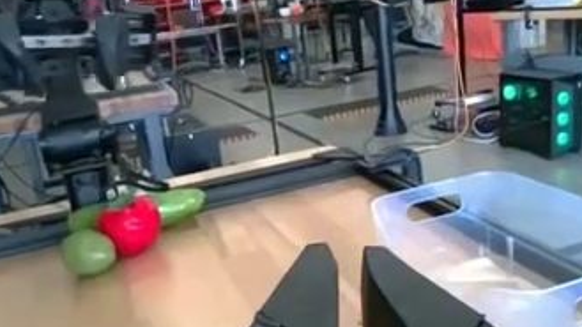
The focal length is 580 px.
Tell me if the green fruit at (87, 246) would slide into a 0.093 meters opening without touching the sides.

yes

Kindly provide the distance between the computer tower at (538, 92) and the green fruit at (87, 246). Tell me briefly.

I'd say 3.15 meters.

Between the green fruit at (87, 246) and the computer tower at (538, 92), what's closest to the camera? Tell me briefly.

Closer: the green fruit

